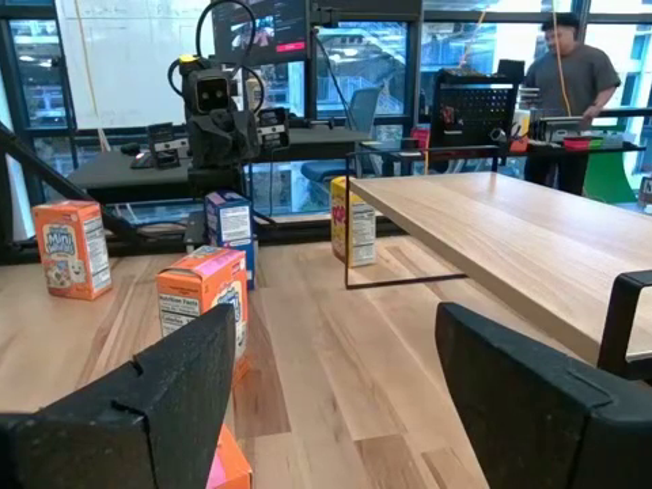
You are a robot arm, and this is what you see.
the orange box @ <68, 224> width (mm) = 82
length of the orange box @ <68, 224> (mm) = 126
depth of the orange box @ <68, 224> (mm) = 543
